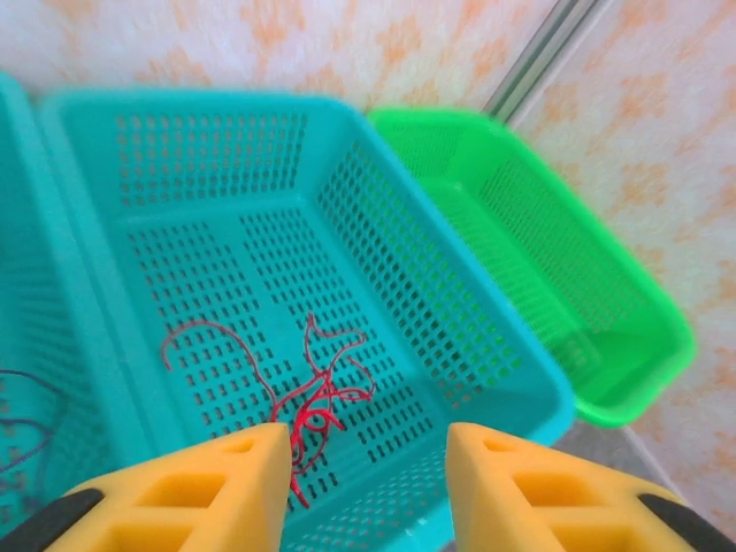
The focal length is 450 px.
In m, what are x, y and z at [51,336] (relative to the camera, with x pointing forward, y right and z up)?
(0.244, -0.170, -0.032)

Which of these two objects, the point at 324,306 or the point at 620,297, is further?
the point at 620,297

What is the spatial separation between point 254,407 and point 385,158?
238 millimetres

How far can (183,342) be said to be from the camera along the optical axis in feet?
1.098

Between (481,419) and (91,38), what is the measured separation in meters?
0.397

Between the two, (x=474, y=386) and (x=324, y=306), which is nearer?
(x=474, y=386)

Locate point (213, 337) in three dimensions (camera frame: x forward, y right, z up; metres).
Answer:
(0.349, -0.115, -0.047)

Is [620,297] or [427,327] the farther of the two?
[620,297]

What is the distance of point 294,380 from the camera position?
1.167 feet

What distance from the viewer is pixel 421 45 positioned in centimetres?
46.9

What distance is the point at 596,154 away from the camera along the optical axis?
53.7 centimetres

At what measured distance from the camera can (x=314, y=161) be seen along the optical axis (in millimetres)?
455

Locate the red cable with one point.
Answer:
[301, 420]

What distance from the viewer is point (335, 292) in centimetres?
42.2

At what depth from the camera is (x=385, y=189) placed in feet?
1.339

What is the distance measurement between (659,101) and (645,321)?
0.774ft

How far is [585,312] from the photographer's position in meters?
0.543

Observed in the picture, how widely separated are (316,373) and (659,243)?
0.410 meters
